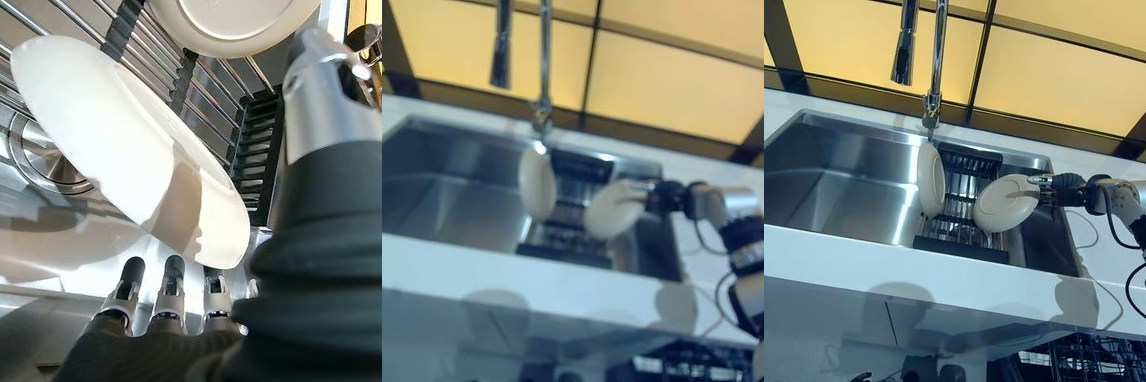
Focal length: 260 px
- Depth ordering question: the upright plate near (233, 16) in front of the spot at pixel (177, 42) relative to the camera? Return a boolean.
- true
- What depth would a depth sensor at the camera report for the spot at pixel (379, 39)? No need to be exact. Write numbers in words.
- thirty-two centimetres
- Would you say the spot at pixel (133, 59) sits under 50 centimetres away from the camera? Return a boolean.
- true
